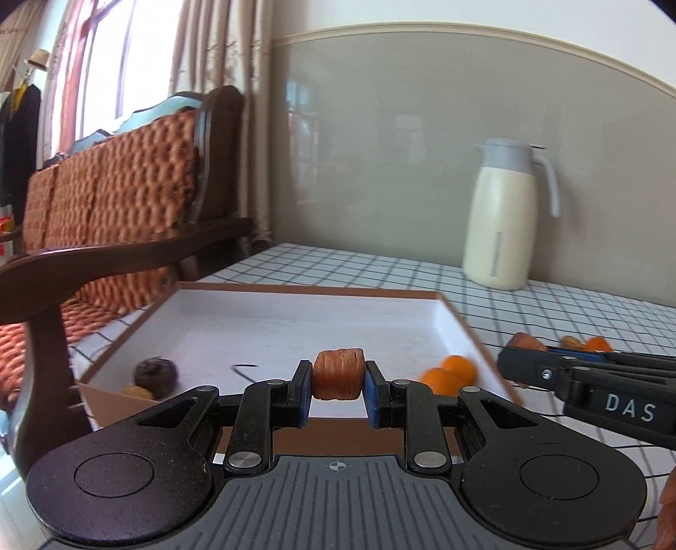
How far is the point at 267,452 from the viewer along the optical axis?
0.209ft

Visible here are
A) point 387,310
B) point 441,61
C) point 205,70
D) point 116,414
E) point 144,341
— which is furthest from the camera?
point 205,70

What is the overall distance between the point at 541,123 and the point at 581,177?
145 mm

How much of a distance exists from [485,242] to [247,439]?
0.54 meters

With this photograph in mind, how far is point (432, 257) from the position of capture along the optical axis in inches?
26.91

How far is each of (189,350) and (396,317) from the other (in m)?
0.24

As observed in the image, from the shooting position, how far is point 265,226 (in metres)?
0.77

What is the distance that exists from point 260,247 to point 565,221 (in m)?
0.74

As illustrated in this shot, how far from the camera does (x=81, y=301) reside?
76.3 centimetres

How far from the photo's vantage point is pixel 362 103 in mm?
624

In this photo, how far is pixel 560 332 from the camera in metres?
0.37

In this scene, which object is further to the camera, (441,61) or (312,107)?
(312,107)

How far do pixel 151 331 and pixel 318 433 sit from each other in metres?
0.21

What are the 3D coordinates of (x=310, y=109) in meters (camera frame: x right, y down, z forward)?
(-0.067, -0.443, 0.668)

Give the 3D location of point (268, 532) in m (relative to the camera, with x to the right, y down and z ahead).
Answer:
(-0.012, 0.040, 0.041)

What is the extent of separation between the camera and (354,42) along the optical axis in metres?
0.57

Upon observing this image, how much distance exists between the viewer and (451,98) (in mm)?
553

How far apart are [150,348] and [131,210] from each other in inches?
23.06

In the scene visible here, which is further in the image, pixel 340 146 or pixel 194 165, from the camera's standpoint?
pixel 340 146

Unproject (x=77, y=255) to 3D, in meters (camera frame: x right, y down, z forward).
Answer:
(-0.351, -0.051, 0.316)

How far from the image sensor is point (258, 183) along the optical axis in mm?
730

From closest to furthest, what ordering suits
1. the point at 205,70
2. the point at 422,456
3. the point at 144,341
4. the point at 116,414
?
the point at 422,456
the point at 116,414
the point at 144,341
the point at 205,70

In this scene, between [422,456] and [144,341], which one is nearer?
[422,456]
